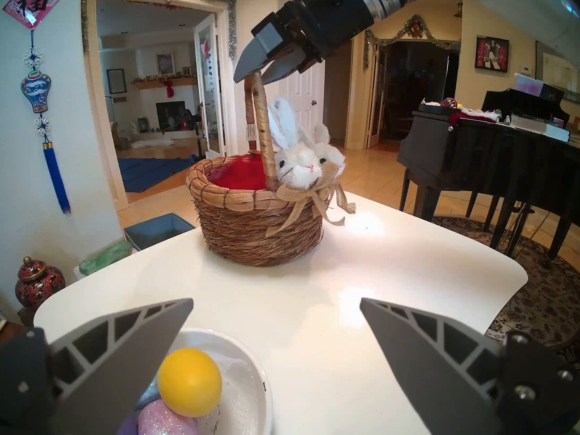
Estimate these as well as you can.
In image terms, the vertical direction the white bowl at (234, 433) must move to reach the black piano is up.
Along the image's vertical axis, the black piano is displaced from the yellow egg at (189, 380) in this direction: up.
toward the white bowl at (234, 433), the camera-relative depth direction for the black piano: closer
